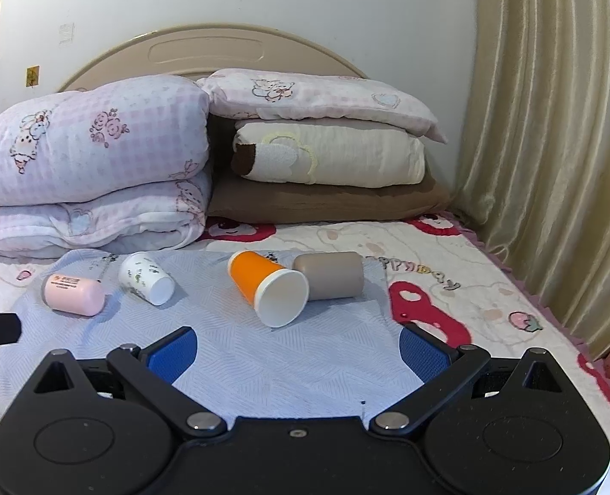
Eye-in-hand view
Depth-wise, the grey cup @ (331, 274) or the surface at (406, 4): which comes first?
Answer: grey cup @ (331, 274)
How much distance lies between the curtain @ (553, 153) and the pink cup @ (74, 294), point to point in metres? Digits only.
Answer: 1.293
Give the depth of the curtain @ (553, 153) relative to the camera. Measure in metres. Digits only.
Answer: 0.770
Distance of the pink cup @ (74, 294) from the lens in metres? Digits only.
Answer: 0.399
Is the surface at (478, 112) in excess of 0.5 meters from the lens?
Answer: yes
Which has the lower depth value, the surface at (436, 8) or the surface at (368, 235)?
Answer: surface at (368, 235)
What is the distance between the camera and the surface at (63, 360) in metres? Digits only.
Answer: 0.067
